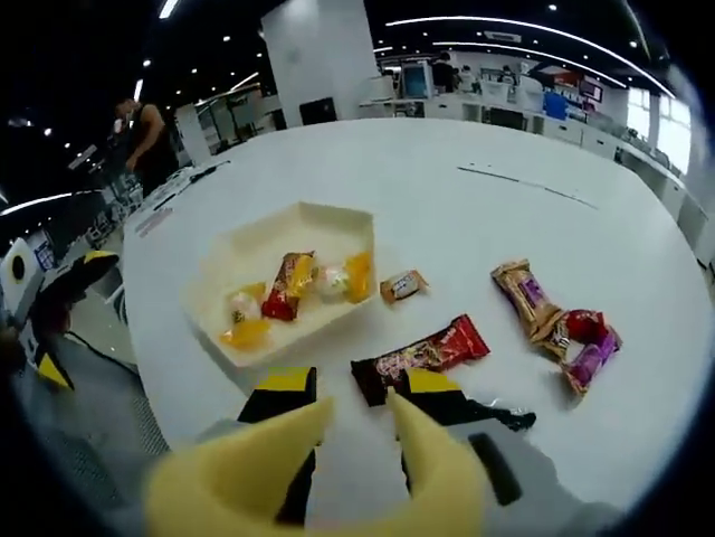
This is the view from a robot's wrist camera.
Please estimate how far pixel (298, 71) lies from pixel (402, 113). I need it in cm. 154.1 centimetres
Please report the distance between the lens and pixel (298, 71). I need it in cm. 211.2 centimetres
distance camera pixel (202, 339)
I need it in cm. 20.5 centimetres
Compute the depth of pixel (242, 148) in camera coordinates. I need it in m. 1.169 metres
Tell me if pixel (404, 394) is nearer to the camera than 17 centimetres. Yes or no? yes
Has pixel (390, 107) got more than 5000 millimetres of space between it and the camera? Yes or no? no
